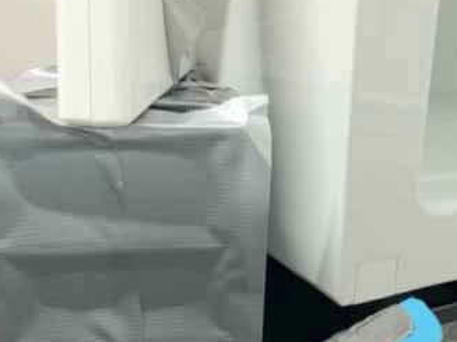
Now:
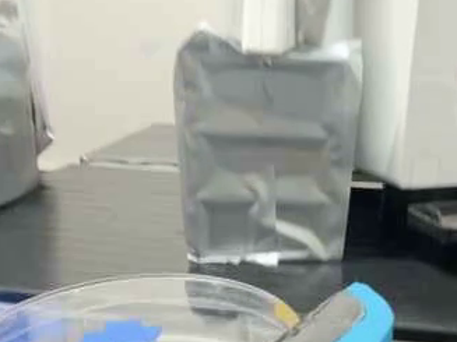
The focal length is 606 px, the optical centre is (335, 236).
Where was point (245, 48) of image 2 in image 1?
[64, 118]
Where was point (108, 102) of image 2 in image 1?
out of view
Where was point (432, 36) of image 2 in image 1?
[379, 83]
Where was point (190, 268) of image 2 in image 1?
out of view
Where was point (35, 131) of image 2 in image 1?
out of view
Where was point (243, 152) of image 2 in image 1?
[83, 279]
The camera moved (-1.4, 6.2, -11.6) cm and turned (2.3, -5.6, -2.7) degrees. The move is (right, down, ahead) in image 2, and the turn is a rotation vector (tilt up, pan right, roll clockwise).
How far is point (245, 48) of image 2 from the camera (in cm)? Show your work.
Match in image 1: (64, 118)
Lens distortion: small
Without the rotation = (64, 118) rotated by (-2.3, 5.6, 2.7) degrees = (139, 136)
Shift in x = 139 − 245 = -106 px
Pixels from centre = 139 − 335 = -196 px
Depth = (focal length × move right − pixels from centre × move ahead) / shift = (606 × (-1.4) − (-196) × (-11.6)) / (-106) = (-848.4 − 2273.6) / (-106) = -3122 / (-106) = 29.5 cm
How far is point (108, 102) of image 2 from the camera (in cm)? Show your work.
Match in image 1: out of view, so can't triangulate
Depth by eye ≈ 112.1 cm
